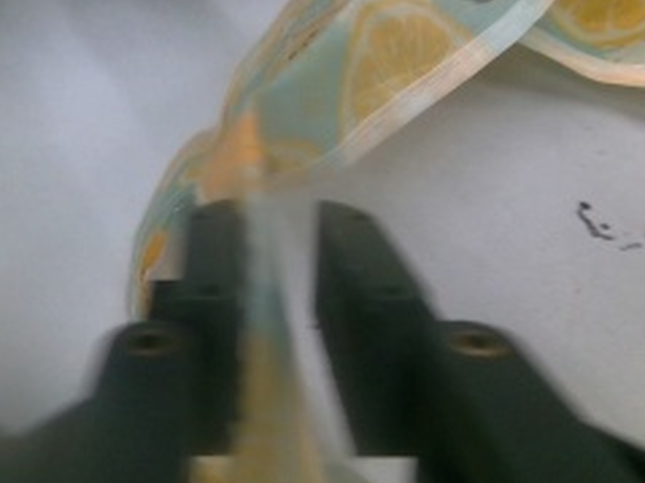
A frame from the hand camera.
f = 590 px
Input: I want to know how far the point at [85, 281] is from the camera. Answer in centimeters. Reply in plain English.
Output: The point at [85, 281] has a depth from the camera of 15.9cm.
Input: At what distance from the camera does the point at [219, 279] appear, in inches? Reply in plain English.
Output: The depth of the point at [219, 279] is 3.2in.
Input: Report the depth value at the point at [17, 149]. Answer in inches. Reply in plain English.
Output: In camera coordinates, the point at [17, 149] has a depth of 7.3in.
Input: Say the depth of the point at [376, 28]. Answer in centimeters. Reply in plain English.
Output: The estimated depth of the point at [376, 28] from the camera is 14.5cm.
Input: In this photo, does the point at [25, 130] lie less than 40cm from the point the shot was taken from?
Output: yes
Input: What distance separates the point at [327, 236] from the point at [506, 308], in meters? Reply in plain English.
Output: The vector from the point at [327, 236] to the point at [506, 308] has a length of 0.074m.
